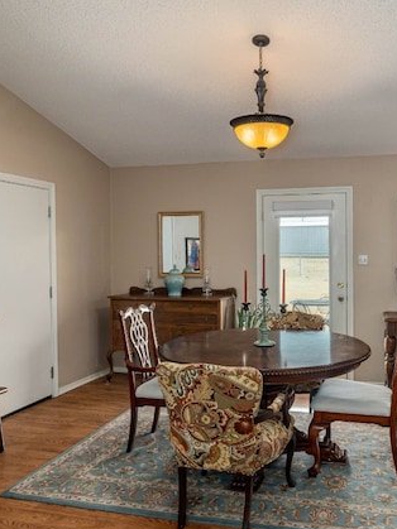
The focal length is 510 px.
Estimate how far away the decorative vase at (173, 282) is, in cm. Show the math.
Opposite edges: (175, 264), (175, 297)
True size ≈ 33.5 cm
Apparent size = 297 - 264 = 33 px
Depth = focal length × true size / apparent size = 510 × 33.5 / 33 = 517.7 cm
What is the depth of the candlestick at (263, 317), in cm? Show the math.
Opposite edges: (261, 287), (269, 347)
True size ≈ 38.0 cm
Apparent size = √((269 - 261)² + (347 - 287)²) = 61 px
Depth = focal length × true size / apparent size = 510 × 38.0 / 61 = 317.7 cm
